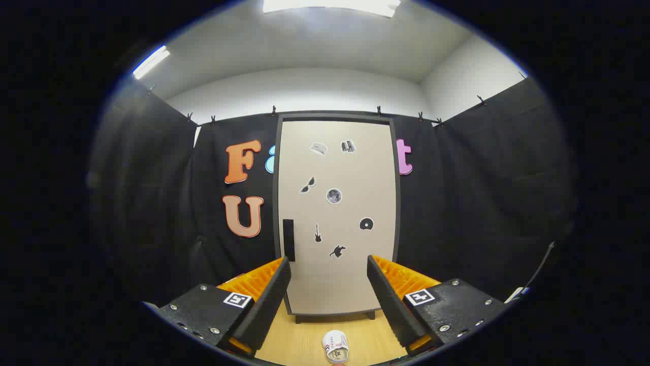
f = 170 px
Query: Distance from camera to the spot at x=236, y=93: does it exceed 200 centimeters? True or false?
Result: False.
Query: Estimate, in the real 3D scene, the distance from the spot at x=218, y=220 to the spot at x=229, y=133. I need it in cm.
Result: 72.4 centimeters.
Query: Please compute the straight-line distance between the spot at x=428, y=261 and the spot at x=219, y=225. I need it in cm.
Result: 154.7 centimeters.
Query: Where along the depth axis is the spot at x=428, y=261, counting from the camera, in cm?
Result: 98.8 centimeters.
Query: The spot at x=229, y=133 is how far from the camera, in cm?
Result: 100.3 centimeters.
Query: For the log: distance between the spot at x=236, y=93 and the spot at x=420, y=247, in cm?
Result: 216.6 centimeters.
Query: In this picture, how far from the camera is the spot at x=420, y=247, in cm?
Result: 100.5 centimeters.
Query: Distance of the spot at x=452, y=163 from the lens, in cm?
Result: 92.6 centimeters.
